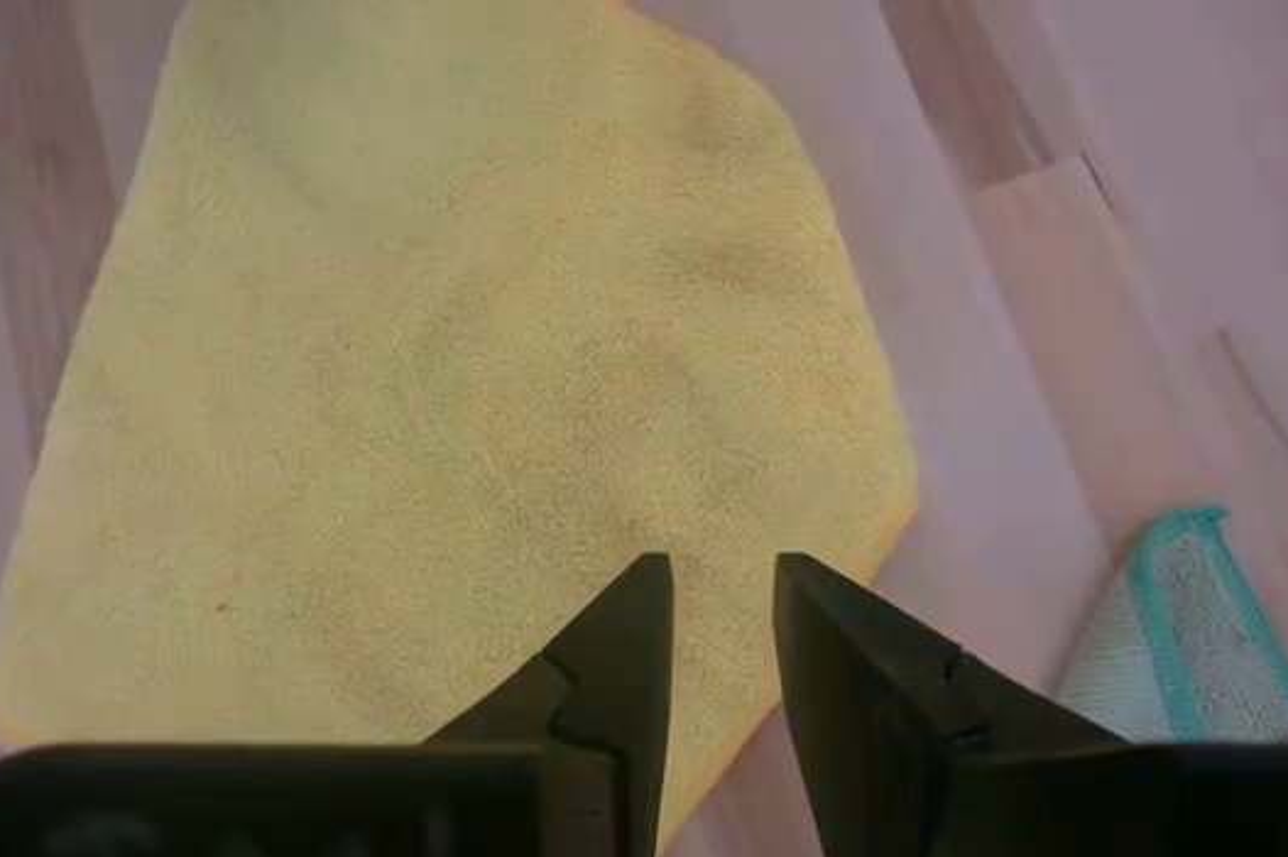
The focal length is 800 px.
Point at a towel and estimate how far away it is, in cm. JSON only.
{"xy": [478, 363], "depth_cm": 24.7}
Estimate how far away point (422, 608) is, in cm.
23.8
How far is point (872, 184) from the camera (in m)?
0.241
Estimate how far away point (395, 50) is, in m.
0.263
